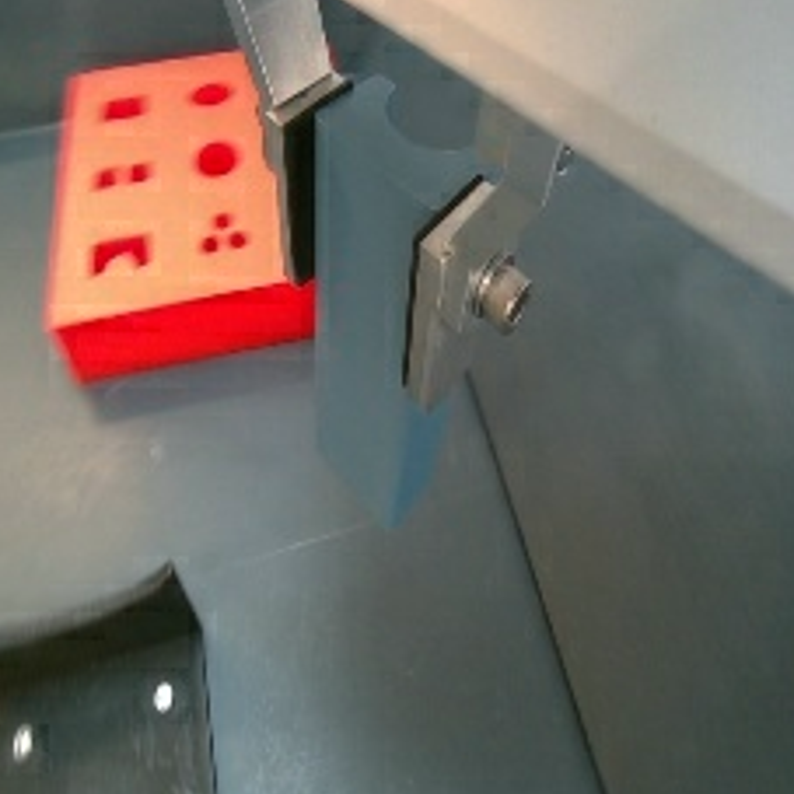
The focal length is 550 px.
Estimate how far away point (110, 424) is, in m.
0.391
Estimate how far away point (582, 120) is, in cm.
7.2
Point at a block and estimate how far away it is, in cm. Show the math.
Location: (166, 232)
Opposite edges: (131, 68), (189, 359)
Apparent size = √((189 - 131)² + (359 - 68)²) = 297 px
True size ≈ 23.1 cm
Depth = focal length × true size / apparent size = 550 × 23.1 / 297 = 42.8 cm
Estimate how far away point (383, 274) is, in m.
0.134
